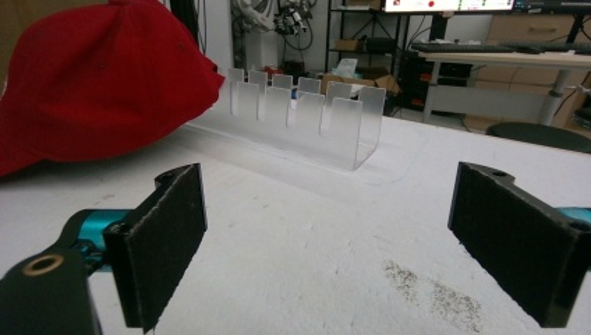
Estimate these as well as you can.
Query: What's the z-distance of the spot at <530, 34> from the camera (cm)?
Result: 191.5
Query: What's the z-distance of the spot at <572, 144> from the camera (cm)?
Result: 95.5
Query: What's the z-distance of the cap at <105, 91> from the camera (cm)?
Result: 24.9
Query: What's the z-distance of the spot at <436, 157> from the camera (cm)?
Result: 32.2
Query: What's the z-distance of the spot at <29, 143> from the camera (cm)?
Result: 24.7
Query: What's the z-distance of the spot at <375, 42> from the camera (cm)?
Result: 281.3
